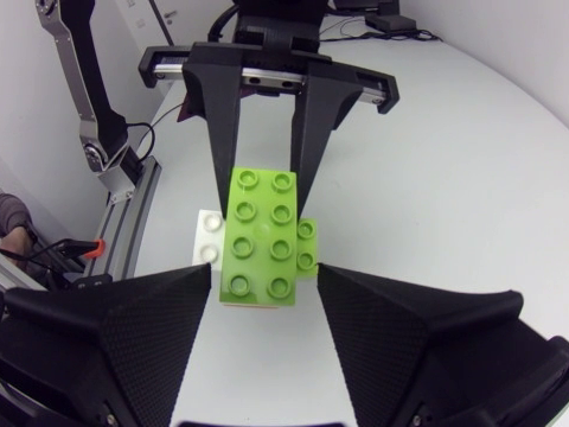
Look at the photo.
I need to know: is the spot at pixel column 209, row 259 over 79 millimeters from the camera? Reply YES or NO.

YES

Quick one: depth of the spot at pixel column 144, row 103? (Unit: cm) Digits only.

210

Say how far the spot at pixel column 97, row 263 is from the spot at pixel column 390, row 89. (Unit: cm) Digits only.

42

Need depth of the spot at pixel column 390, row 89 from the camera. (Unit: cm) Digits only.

15

